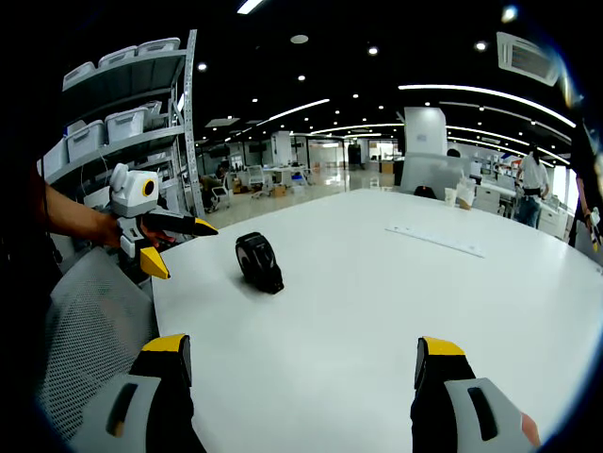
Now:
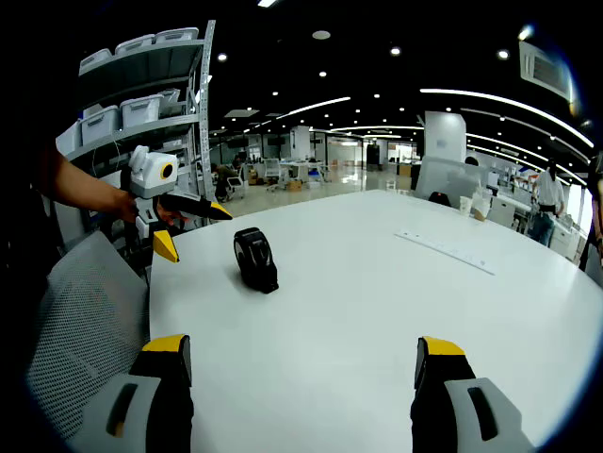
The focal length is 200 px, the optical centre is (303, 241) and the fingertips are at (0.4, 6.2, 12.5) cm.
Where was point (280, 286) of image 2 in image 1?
[285, 286]
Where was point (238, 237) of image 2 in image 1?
[241, 242]
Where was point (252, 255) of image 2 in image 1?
[257, 258]
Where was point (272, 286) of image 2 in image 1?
[278, 286]
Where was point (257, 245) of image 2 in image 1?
[261, 249]
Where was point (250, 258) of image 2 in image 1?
[255, 261]
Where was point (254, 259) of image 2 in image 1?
[259, 262]
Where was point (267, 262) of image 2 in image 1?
[271, 265]
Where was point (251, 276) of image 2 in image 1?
[256, 279]
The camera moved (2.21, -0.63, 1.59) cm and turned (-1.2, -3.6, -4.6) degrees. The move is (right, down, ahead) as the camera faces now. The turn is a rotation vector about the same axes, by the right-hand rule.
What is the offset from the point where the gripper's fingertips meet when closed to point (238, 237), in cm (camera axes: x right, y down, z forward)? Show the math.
In image 1: (241, 242)
Lens distortion: small
Without the rotation = (241, 242) rotated by (1.2, 3.6, 4.6) degrees = (255, 233)
Parallax in x = 255 - 238 = 17 px
Pixels from centre = 255 - 303 = -48 px
Depth = (focal length × move right - pixels from centre × move ahead) / parallax = (200 × 2.21 - (-48) × 1.59) / 17 = (442 - (-76.32)) / 17 = 518.32 / 17 = 30.5 cm
Right of the camera ≈ -10.3 cm
Down from the camera ≈ -0.6 cm
From the fingertips = (right, down, depth) - fingertips = (-10.3, -0.6, 30.5) - (0.4, 6.2, 12.5) = (-10.7, -6.8, 18.0) cm
Between the fingers? no
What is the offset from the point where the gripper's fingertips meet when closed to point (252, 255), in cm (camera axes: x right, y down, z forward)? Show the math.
In image 1: (257, 258)
Lens distortion: small
Without the rotation = (257, 258) rotated by (1.2, 3.6, 4.6) degrees = (269, 250)
Parallax in x = 269 - 252 = 17 px
Pixels from centre = 269 - 303 = -34 px
Depth = (focal length × move right - pixels from centre × move ahead) / parallax = (200 × 2.21 - (-34) × 1.59) / 17 = (442 - (-54.06)) / 17 = 496.06 / 17 = 29.2 cm
Right of the camera ≈ -7.6 cm
Down from the camera ≈ 2.1 cm
From the fingertips = (right, down, depth) - fingertips = (-7.6, 2.1, 29.2) - (0.4, 6.2, 12.5) = (-8.0, -4.1, 16.7) cm
Between the fingers? no
